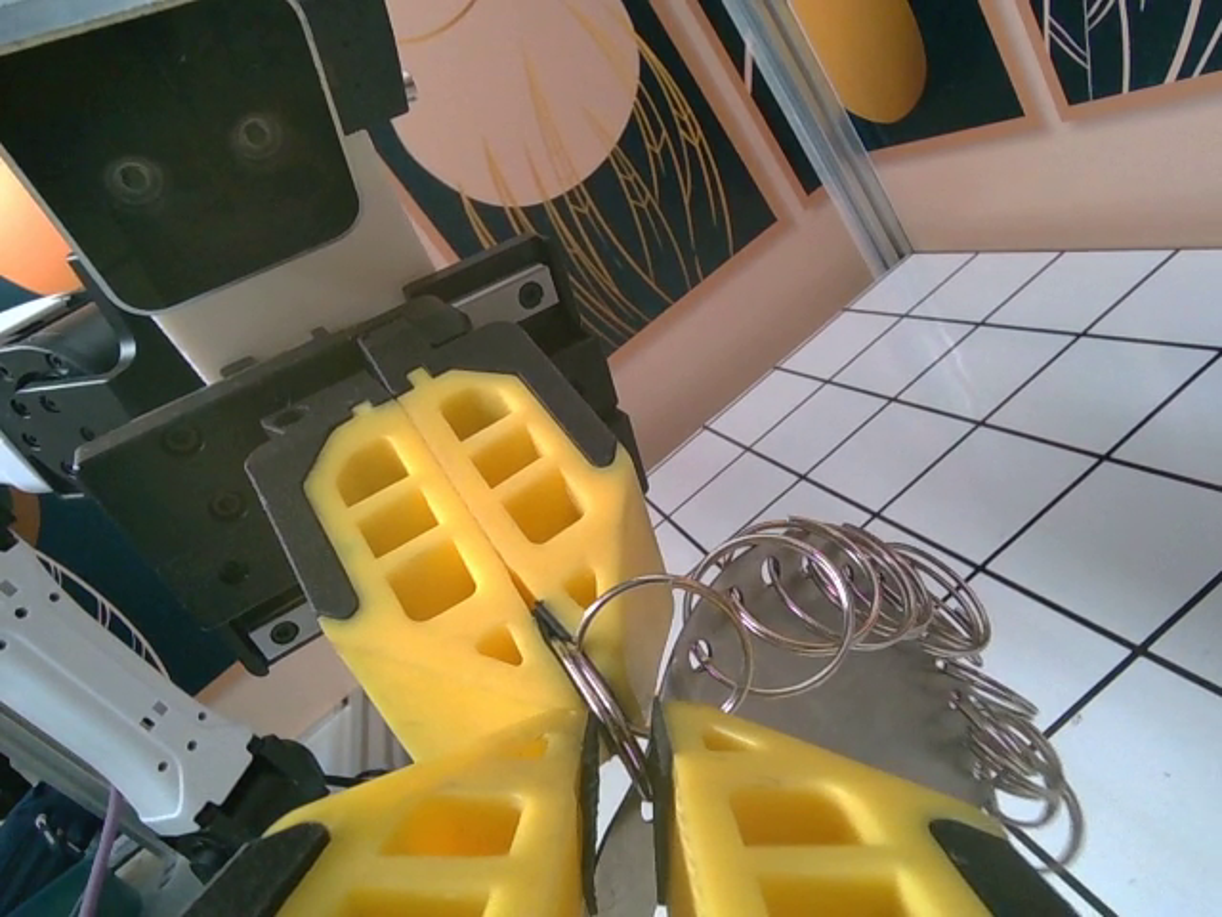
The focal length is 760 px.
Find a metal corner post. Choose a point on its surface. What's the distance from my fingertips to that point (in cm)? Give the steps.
Where the fingertips would meet: at (627, 744), depth ≈ 9.3 cm
Metal corner post: at (871, 237), depth ≈ 85.5 cm
Forward = object depth − fingertip depth = 85.5 − 9.3 = 76.2 cm
Right of the fingertips ≈ 29.5 cm
Down from the fingertips ≈ -29.4 cm
Distance = √(forward² + right² + down²) = √(76.2² + 29.5² + (-29.4)²) = 86.8 cm
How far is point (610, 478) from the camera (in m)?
0.115
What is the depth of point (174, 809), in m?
0.438
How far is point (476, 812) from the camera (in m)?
0.071
